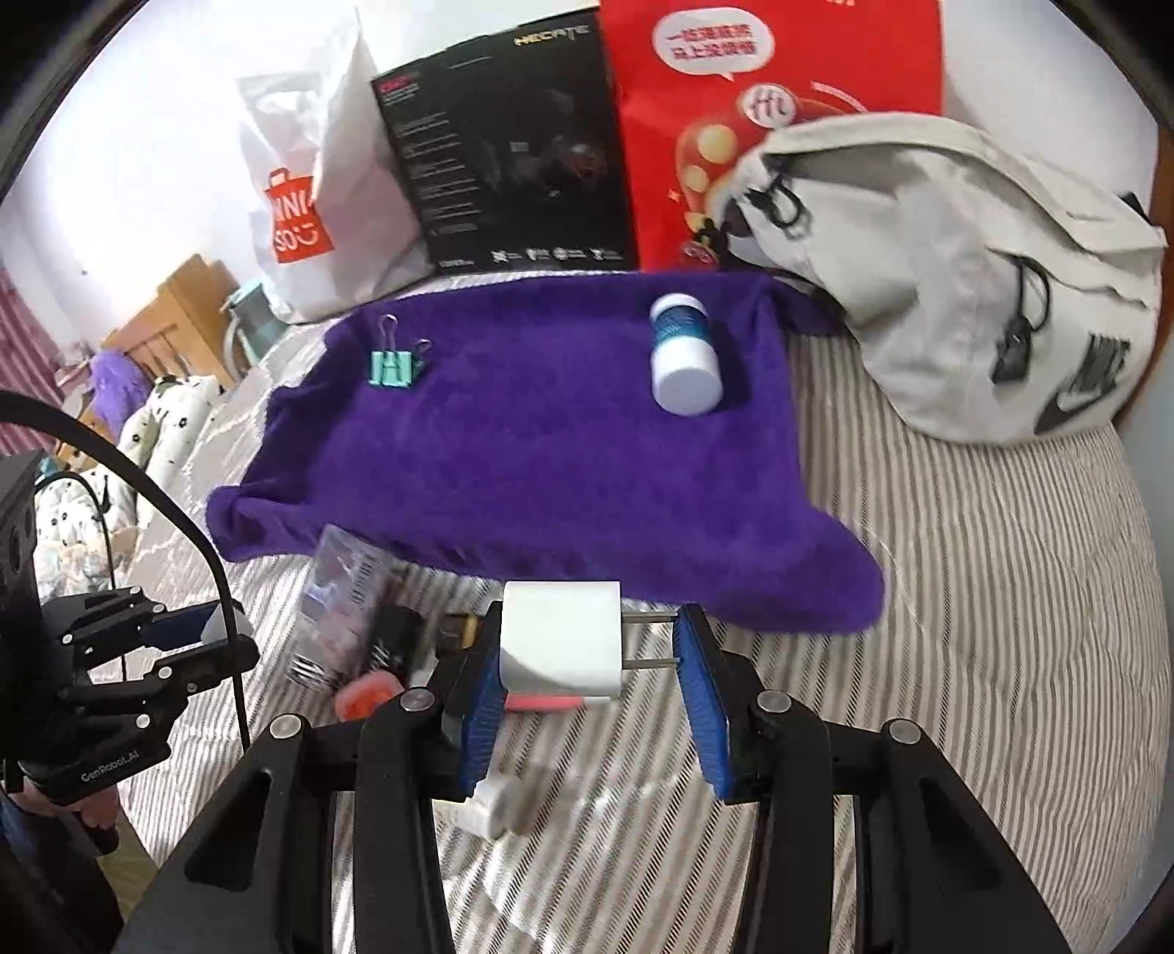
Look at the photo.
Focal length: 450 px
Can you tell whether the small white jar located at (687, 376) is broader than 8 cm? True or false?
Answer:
false
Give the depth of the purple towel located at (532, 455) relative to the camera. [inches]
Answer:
10
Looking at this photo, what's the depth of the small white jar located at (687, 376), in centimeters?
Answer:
22
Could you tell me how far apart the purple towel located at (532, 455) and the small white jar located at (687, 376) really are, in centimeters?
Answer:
9
